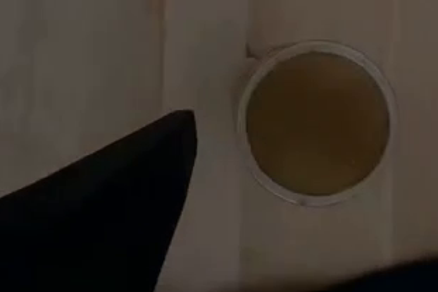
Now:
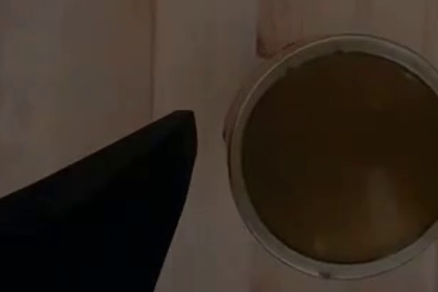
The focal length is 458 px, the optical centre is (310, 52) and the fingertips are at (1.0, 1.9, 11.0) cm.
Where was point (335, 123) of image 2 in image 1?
[309, 100]
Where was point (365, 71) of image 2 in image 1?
[328, 65]
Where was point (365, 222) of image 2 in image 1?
[326, 168]
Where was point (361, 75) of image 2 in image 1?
[327, 68]
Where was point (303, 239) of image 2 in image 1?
[286, 178]
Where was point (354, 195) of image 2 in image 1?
[320, 150]
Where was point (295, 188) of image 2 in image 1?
[281, 143]
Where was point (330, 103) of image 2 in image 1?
[307, 87]
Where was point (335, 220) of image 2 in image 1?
[307, 166]
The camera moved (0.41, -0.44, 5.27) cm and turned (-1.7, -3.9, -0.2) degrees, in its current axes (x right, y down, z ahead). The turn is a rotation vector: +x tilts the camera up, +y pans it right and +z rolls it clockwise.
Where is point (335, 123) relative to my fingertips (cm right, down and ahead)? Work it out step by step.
Match in image 1: (309, 100)
Lens distortion: small
Corrected for the turn = (309, 100) rotated by (1.7, 3.9, 0.2) degrees = (340, 86)
Parallax in y = 86 - 123 = -37 px
Pixels from centre = 86 - 52 = 34 px
Depth = (focal length × move down - pixels from centre × move ahead) / parallax = (458 × (-0.44) - 34 × 5.27) / (-37) = (-201.52 - 179.18) / (-37) = -380.7 / (-37) = 10.3 cm
Right of the camera = (x - centre x) × depth / focal length = (335 - 310) × 10.3 / 458 = 0.6 cm
Down from the camera = (y - centre y) × depth / focal length = (123 - 52) × 10.3 / 458 = 1.6 cm
From the fingertips = (right, down, depth) - fingertips = (0.6, 1.6, 10.3) - (1.0, 1.9, 11.0) = (-0.4, -0.3, -0.7) cm
Between the fingers? yes
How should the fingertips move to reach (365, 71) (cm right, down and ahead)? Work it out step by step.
Match in image 1: (328, 65)
Lens distortion: small
Corrected for the turn = (328, 65) rotated by (1.7, 3.9, 0.2) degrees = (359, 52)
Parallax in y = 52 - 71 = -19 px
Pixels from centre = 52 - 52 = 0 px
Depth = (focal length × move down - pixels from centre × move ahead) / parallax = (458 × (-0.44) - 0 × 5.27) / (-19) = (-201.52 - 0) / (-19) = -201.52 / (-19) = 10.6 cm
Right of the camera = (x - centre x) × depth / focal length = (365 - 310) × 10.6 / 458 = 1.3 cm
Down from the camera = (y - centre y) × depth / focal length = (71 - 52) × 10.6 / 458 = 0.4 cm
From the fingertips = (right, down, depth) - fingertips = (1.3, 0.4, 10.6) - (1.0, 1.9, 11.0) = (0.3, -1.5, -0.4) cm
Between the fingers? maybe
